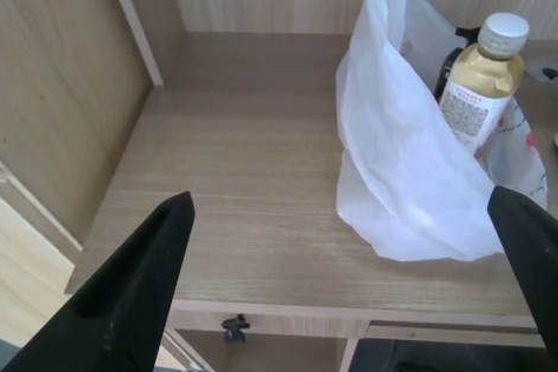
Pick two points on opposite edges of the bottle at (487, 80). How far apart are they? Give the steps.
Physical size ≈ 6.0 cm
Endpoints: (454, 62), (512, 94)
Size in the image = √((512 − 454)² + (94 − 62)²) = 66 px
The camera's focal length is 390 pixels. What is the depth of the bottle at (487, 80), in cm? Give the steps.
Depth = focal length × physical size / size in the image = 390 × 6.0 / 66 = 35.5 cm
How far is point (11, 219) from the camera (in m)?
0.395
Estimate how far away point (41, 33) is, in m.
0.371
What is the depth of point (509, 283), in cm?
38.5
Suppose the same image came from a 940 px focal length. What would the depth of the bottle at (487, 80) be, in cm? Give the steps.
Depth = focal length × physical size / size in the image = 940 × 6.0 / 66 = 85.5 cm
